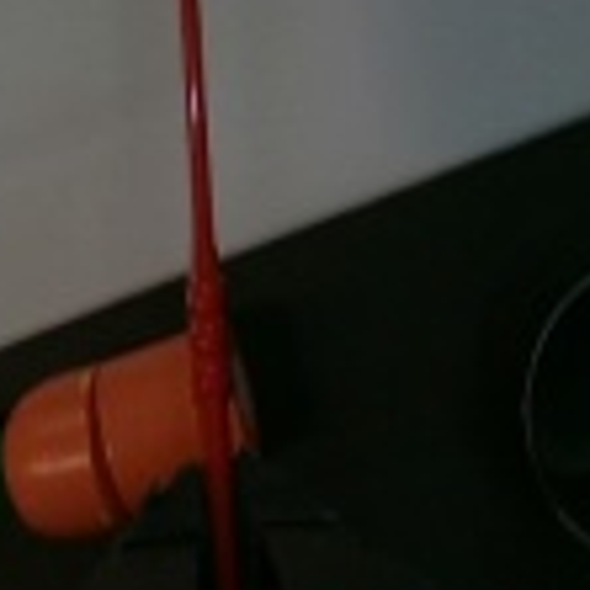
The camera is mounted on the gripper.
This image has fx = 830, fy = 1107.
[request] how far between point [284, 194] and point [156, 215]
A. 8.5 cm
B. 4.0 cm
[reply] B.
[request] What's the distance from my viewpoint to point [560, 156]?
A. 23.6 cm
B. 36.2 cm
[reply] A.
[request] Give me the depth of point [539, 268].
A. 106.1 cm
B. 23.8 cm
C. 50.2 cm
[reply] B.
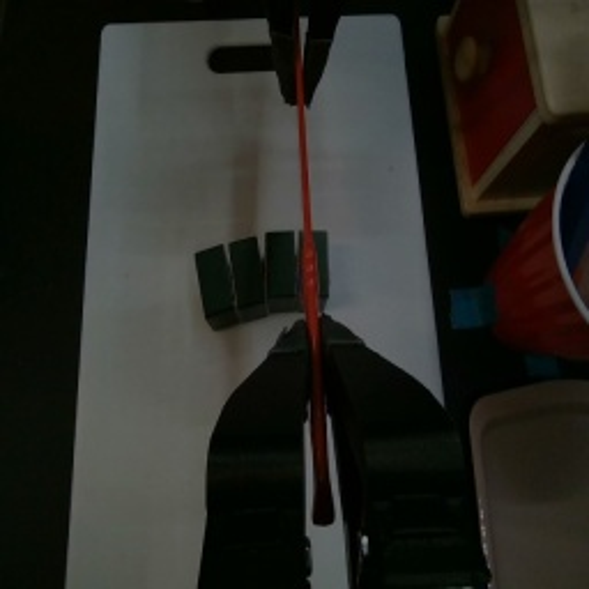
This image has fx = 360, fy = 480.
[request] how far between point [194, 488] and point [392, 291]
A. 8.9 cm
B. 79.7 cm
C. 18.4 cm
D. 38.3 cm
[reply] C.
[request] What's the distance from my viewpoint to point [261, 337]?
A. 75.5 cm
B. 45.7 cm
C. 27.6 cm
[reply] C.
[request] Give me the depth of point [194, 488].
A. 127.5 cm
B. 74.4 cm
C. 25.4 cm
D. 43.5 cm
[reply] C.
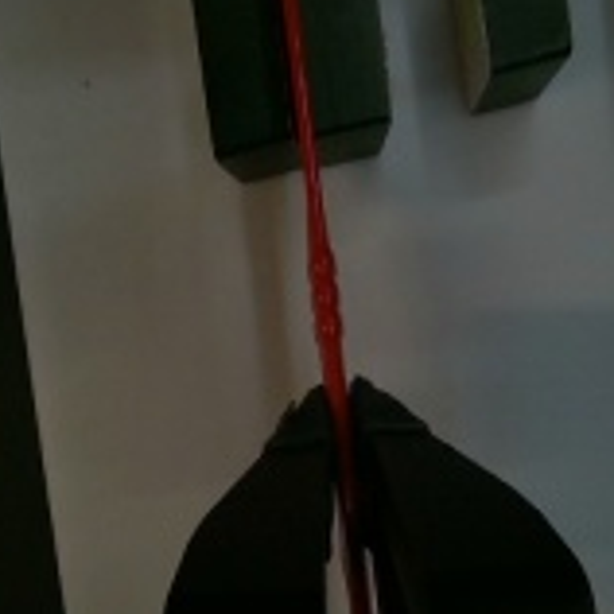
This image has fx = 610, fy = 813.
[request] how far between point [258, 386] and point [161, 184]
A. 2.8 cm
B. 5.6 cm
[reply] B.
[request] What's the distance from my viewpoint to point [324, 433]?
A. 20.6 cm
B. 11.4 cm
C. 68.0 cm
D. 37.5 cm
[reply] B.
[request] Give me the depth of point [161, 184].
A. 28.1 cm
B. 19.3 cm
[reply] B.
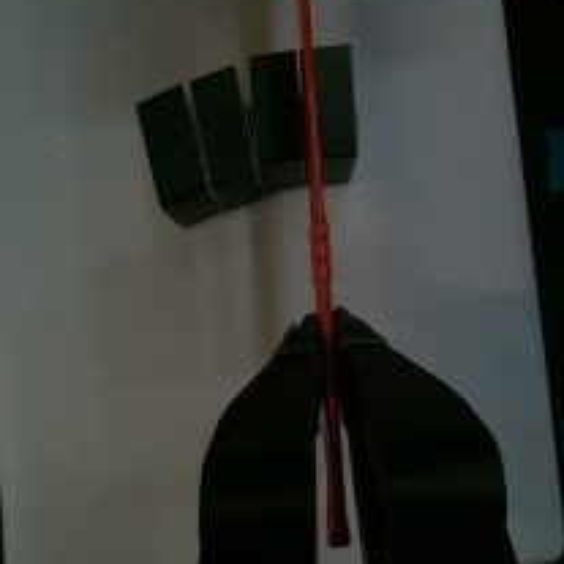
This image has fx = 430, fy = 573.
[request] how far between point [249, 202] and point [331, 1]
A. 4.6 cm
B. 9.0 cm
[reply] B.
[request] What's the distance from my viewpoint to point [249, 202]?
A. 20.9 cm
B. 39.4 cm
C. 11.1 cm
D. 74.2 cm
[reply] A.
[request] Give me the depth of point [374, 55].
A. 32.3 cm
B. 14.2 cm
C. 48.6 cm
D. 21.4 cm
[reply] D.
